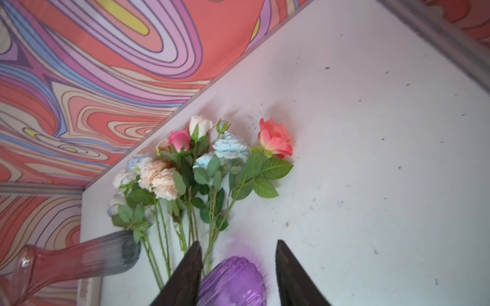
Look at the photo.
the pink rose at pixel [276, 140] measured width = 2.6 in
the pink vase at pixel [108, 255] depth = 16.7 in
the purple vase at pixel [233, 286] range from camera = 11.6 in
